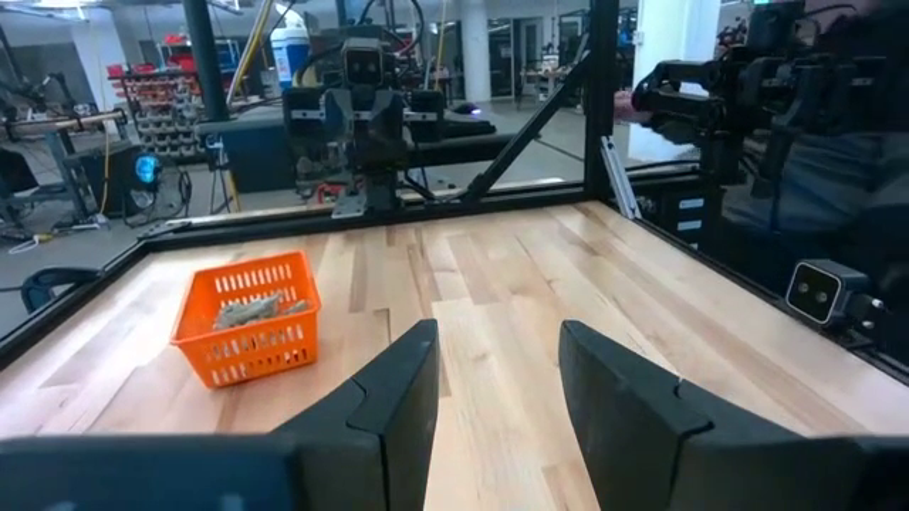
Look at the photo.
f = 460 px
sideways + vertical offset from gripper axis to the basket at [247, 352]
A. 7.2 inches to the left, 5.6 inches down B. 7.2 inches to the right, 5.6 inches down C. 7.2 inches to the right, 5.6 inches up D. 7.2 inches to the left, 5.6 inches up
A
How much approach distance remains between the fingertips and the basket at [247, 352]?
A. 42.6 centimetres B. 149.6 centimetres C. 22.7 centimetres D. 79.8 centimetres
C
